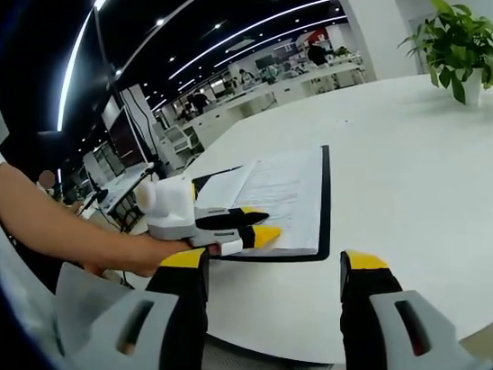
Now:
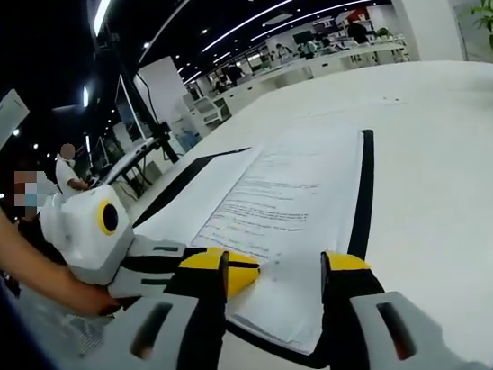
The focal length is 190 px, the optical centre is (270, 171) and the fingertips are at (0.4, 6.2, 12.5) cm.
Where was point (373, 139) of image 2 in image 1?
[329, 153]
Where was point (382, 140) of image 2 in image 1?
[338, 156]
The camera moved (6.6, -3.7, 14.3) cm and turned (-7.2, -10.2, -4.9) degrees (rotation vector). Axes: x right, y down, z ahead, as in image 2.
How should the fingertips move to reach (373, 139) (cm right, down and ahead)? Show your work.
Same point in image 1: (329, 153)
Lens distortion: too large to triangulate
Estimated depth ≈ 25.6 cm
Right of the camera ≈ 15.7 cm
Down from the camera ≈ -4.8 cm
Offset = (right, down, depth) − fingertips = (15.7, -4.8, 25.6) − (0.4, 6.2, 12.5) = (15.3, -11.0, 13.1) cm
Between the fingers? no
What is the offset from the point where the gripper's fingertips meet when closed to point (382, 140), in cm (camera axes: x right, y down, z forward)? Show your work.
Same point in image 1: (338, 156)
Lens distortion: too large to triangulate
Estimated depth ≈ 24.4 cm
Right of the camera ≈ 16.6 cm
Down from the camera ≈ -4.6 cm
Offset = (right, down, depth) − fingertips = (16.6, -4.6, 24.4) − (0.4, 6.2, 12.5) = (16.2, -10.8, 11.9) cm
Between the fingers? no
